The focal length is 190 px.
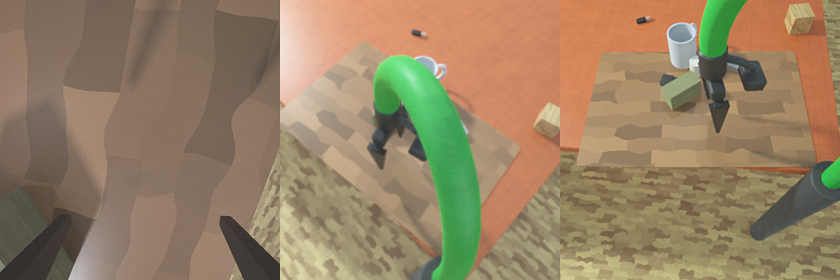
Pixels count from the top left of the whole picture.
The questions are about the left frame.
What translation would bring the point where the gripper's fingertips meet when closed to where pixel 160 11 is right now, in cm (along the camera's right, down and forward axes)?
(1.2, -14.2, 2.6)

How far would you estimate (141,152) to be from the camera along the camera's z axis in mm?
165

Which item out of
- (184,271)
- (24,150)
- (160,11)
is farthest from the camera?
(184,271)

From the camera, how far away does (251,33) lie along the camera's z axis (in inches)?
5.66

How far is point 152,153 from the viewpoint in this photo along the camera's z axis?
0.165 metres

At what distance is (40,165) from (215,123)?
0.501 ft

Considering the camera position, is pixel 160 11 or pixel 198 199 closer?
pixel 160 11

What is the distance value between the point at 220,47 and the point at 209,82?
2.6 centimetres

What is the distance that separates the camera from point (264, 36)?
144 millimetres

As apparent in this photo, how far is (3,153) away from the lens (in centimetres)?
16.7

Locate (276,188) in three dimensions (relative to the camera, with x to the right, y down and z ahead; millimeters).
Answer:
(780, 276, 1088)

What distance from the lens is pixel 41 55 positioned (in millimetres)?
149

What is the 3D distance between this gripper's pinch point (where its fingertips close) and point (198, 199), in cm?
7.7

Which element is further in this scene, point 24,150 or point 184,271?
point 184,271

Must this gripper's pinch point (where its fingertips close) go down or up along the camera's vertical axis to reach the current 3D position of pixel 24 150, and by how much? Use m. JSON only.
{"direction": "up", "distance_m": 0.038}

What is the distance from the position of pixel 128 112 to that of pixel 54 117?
60 millimetres

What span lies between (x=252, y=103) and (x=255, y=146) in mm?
36

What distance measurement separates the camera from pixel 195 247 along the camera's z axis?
0.607ft

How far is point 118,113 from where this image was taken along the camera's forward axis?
0.519 ft

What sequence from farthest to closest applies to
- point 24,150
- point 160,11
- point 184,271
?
point 184,271, point 24,150, point 160,11

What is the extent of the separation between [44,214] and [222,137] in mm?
173

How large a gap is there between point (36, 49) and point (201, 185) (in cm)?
17.4

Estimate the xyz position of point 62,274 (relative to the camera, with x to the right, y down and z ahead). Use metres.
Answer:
(-0.068, 0.118, 0.172)

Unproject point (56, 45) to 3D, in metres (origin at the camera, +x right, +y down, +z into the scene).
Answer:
(-0.063, -0.072, 0.148)

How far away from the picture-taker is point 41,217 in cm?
17.8
